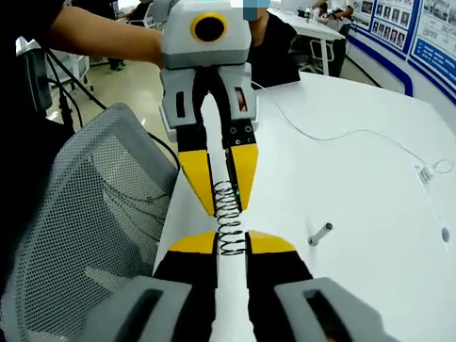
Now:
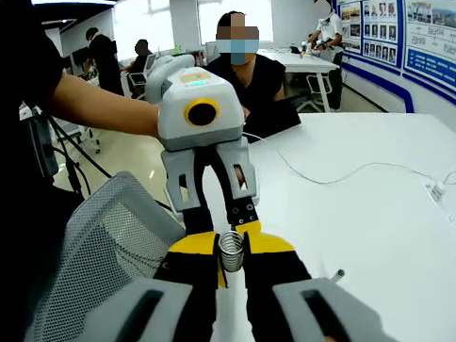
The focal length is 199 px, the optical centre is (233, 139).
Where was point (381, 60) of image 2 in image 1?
[388, 42]
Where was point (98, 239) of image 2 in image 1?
[85, 175]
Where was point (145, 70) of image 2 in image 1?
[146, 17]
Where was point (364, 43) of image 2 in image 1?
[373, 22]
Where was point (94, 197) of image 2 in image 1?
[87, 127]
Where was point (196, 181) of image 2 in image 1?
[194, 101]
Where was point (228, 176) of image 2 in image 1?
[228, 98]
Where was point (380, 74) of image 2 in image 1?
[384, 55]
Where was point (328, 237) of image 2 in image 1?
[316, 192]
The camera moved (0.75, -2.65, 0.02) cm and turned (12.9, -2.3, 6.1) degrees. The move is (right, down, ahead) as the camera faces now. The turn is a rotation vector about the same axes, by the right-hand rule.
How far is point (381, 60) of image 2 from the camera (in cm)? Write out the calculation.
Match in image 1: (388, 42)
Lens distortion: too large to triangulate
Estimated depth ≈ 231.5 cm
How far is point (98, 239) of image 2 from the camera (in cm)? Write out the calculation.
Match in image 1: (85, 175)
Lens distortion: too large to triangulate
Estimated depth ≈ 20.1 cm
